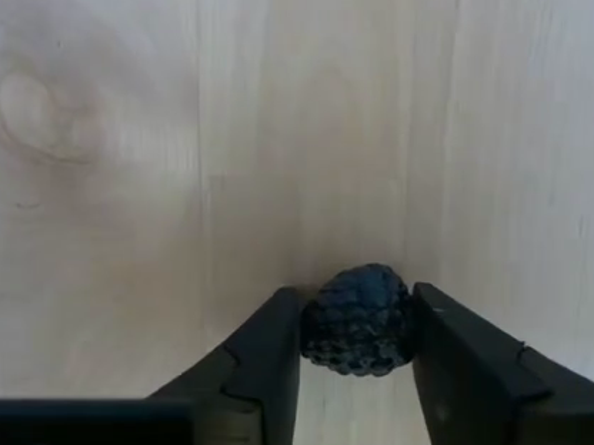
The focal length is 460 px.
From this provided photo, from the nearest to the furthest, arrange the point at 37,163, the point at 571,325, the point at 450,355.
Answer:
the point at 450,355 → the point at 37,163 → the point at 571,325

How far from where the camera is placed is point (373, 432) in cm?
11.0

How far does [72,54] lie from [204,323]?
0.196 feet

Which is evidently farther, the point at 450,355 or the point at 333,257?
the point at 333,257

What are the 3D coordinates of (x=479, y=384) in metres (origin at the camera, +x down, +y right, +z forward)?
(0.021, 0.024, 0.061)

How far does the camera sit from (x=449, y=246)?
0.104 metres

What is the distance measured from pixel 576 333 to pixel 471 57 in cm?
7.1

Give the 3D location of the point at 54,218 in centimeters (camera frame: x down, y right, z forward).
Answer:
(-0.1, -4.9, 9.3)

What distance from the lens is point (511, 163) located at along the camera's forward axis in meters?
0.101

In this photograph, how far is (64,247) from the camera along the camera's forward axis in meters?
0.094

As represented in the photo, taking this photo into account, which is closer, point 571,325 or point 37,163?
point 37,163

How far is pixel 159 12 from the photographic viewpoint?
8.8 cm

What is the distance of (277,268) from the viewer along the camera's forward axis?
0.328 feet

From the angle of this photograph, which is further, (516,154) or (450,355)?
(516,154)

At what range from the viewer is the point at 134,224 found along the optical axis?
0.311 feet

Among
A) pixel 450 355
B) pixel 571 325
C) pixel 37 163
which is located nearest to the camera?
pixel 450 355

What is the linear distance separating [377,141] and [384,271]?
0.090 feet

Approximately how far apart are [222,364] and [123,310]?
0.041 m

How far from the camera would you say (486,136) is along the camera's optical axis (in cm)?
9.9

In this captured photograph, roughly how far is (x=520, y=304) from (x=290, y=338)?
6.1 cm

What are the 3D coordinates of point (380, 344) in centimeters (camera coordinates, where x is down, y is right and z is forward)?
(2.4, 1.6, 8.9)

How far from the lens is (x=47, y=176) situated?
0.091m
